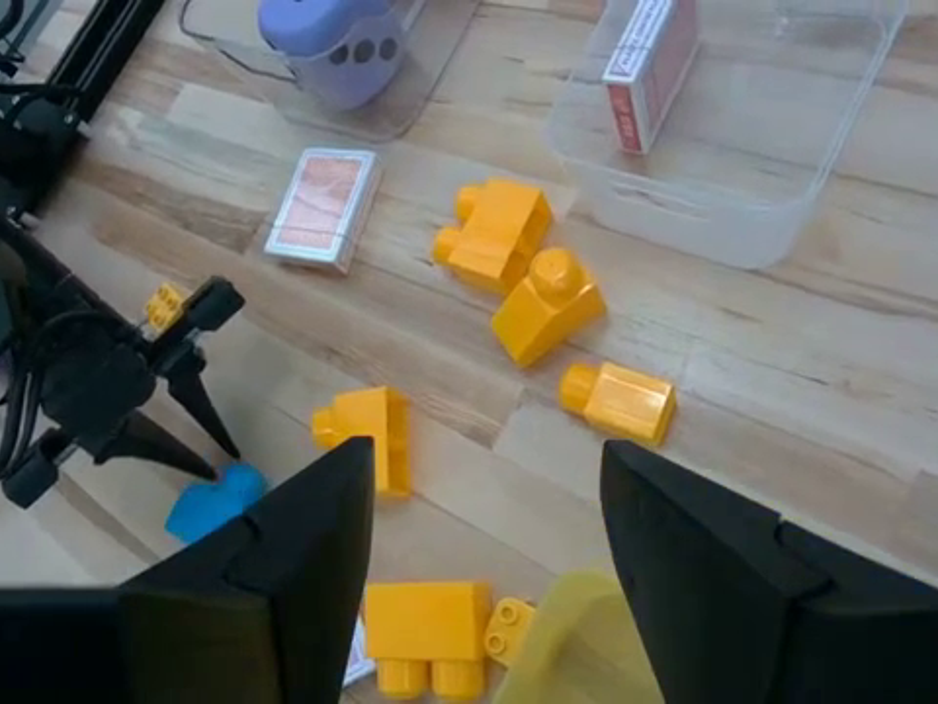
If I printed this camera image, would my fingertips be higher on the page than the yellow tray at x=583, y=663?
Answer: Yes.
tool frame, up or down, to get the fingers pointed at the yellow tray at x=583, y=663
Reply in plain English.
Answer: To aim directly at the yellow tray at x=583, y=663, the end effector must shift, in its own frame, down.
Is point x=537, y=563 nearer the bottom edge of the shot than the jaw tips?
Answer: Yes.
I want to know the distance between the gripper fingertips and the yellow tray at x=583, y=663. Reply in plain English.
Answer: Distance is 26.9 cm.
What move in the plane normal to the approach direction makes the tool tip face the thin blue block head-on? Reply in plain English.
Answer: Slide 15.3 cm to the left and 17.9 cm down.
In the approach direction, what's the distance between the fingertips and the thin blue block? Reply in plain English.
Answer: Around 25.2 cm to go.
